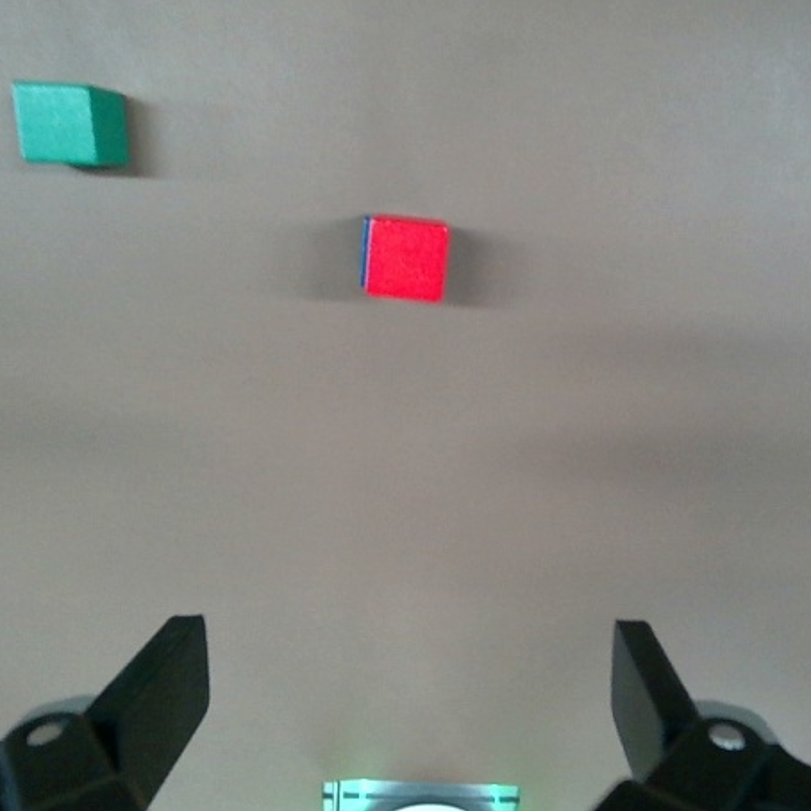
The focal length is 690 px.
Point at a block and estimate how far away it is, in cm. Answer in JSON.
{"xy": [72, 124], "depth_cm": 44.7}
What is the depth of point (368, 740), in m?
0.658
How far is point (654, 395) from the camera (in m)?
0.569
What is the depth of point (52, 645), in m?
0.611
